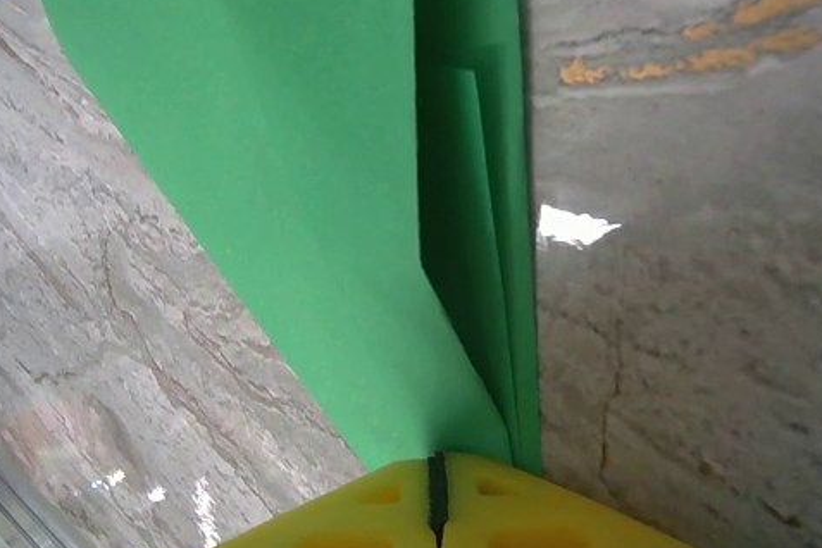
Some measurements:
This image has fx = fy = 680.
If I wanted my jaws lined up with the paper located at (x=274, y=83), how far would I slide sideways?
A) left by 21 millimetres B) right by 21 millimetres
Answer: A) left by 21 millimetres
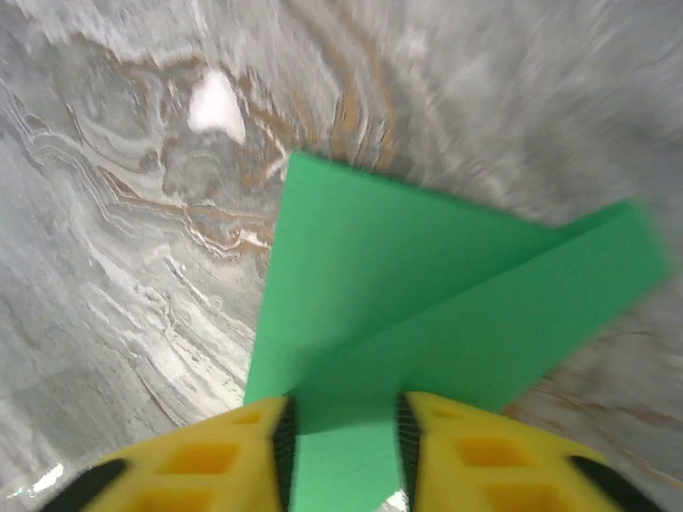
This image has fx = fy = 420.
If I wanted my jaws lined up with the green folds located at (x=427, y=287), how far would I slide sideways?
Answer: right by 17 millimetres
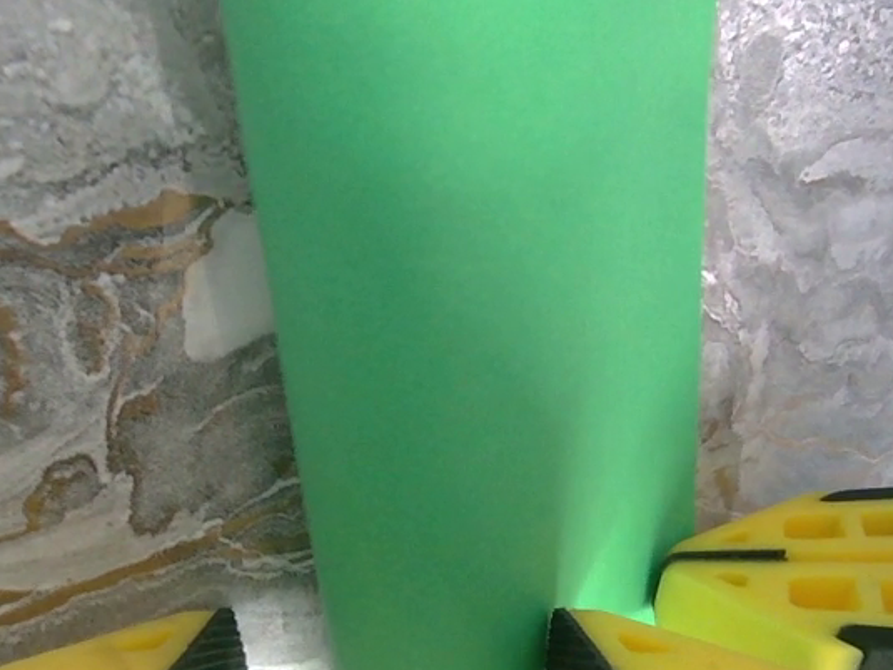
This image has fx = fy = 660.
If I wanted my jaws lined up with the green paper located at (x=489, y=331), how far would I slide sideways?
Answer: right by 13 millimetres
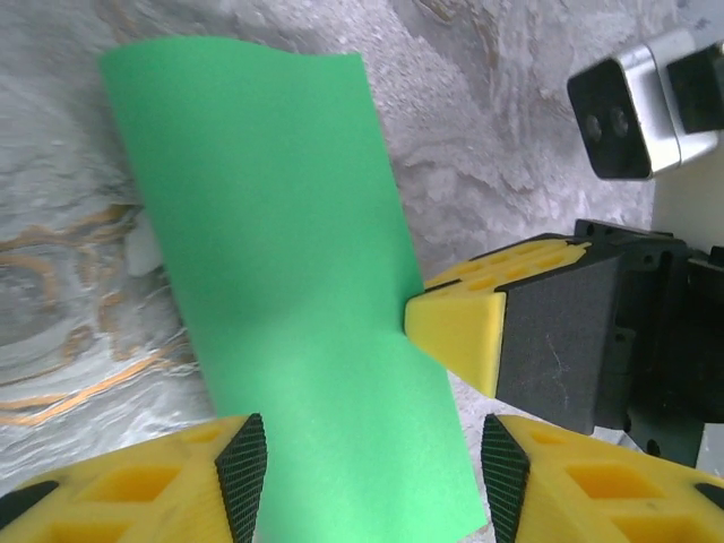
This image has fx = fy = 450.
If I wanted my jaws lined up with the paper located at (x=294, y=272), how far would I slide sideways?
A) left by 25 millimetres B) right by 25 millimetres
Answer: A) left by 25 millimetres
